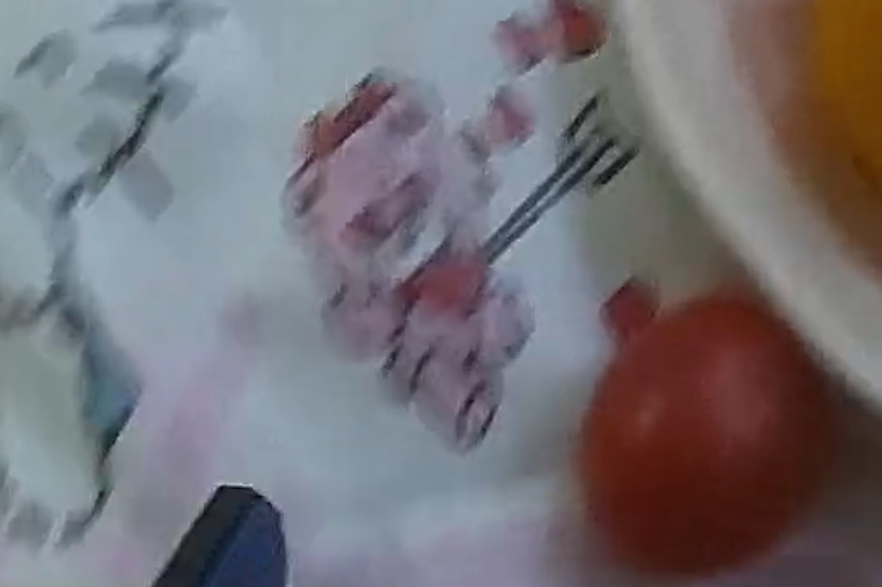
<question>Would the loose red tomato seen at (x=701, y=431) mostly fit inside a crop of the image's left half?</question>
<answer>no</answer>
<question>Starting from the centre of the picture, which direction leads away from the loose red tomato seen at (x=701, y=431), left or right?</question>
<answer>left</answer>
